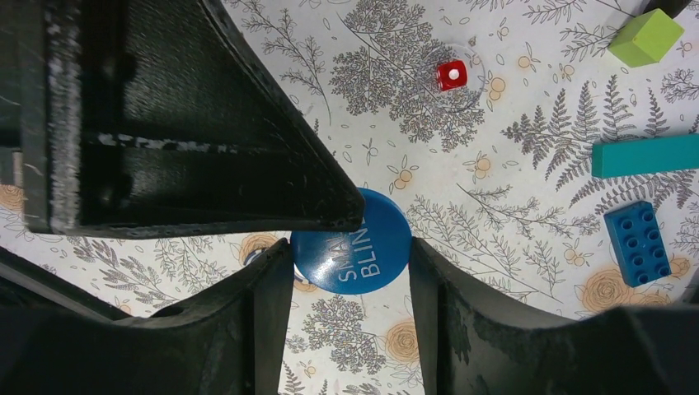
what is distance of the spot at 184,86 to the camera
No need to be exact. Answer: 0.09 meters
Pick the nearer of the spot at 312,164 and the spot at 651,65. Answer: the spot at 312,164
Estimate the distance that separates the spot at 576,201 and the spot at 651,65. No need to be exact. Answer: 0.11 meters
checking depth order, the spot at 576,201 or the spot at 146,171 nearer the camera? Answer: the spot at 146,171
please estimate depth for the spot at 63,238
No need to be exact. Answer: 0.30 meters
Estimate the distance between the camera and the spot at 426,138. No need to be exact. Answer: 0.28 meters
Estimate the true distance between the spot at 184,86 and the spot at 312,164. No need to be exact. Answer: 0.04 meters
